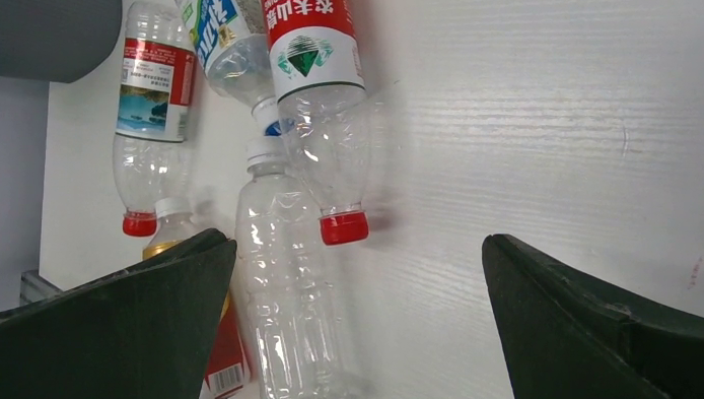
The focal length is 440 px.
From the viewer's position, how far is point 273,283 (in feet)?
1.05

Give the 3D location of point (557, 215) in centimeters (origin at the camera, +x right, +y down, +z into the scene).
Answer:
(11.8, 0.9, 24.8)

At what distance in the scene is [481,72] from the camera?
0.27 m

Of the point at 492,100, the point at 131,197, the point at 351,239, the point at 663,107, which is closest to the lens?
the point at 663,107

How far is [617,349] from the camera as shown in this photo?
0.233ft

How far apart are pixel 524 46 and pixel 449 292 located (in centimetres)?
16.2

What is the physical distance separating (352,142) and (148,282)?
0.21 meters

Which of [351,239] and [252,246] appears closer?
[351,239]

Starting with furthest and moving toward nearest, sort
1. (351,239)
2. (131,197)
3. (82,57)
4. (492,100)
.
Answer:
(82,57)
(131,197)
(351,239)
(492,100)

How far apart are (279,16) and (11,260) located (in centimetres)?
69.9

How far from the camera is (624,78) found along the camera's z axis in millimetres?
225

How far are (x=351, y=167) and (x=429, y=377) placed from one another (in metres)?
0.15

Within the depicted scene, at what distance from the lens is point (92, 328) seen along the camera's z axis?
0.247ft

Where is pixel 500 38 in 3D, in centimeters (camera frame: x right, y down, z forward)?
(9.2, -10.0, 26.4)

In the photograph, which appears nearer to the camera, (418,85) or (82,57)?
(418,85)

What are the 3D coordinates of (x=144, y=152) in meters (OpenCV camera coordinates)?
(-0.199, -0.045, 0.422)

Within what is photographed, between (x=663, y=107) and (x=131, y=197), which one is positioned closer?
(x=663, y=107)

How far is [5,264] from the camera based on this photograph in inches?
28.19

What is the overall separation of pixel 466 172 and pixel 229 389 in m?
0.27

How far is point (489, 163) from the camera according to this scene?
10.67 inches

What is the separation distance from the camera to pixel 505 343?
12.7 centimetres

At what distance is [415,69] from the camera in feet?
0.98

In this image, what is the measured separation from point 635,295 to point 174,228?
1.277ft
